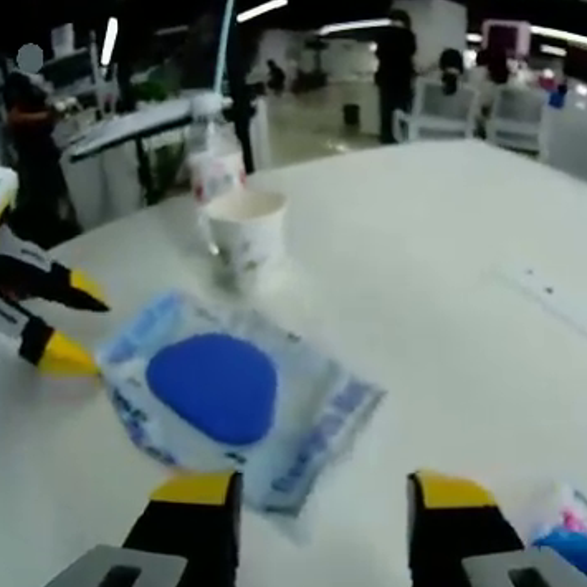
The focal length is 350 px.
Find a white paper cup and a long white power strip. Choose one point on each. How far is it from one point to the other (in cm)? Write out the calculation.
White paper cup: pixel (233, 235), depth ≈ 26.9 cm
Long white power strip: pixel (579, 314), depth ≈ 27.8 cm
Difference across the image ≈ 33.2 cm
Depth difference = 27.8 - 26.9 = 0.9 cm
Straight-line distance = sqrt(difference across the image^2 + depth difference^2) = sqrt(33.2^2 + 0.9^2) = 33.2 cm
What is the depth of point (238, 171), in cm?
32.9
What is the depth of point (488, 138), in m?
2.132
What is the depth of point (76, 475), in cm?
17.9
